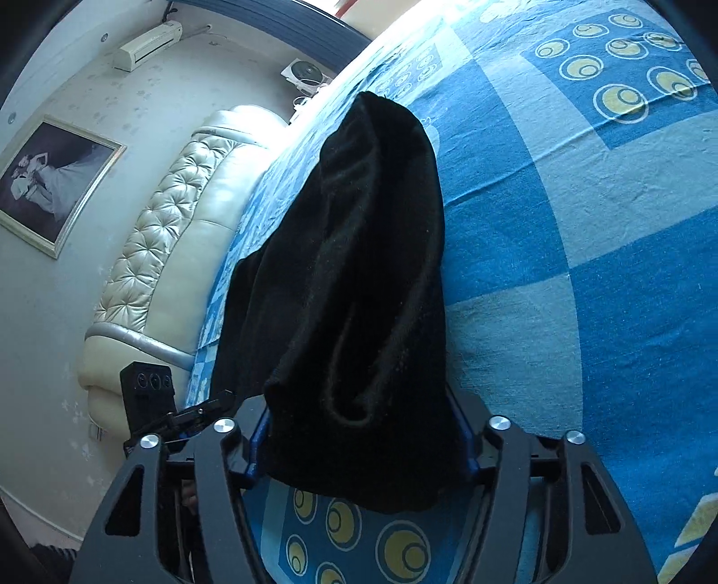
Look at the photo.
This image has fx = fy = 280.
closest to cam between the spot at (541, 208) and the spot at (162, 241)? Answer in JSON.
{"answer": "spot at (541, 208)"}
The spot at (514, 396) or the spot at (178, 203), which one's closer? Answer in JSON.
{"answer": "spot at (514, 396)"}
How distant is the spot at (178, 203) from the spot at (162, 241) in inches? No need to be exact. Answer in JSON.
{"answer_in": 9}
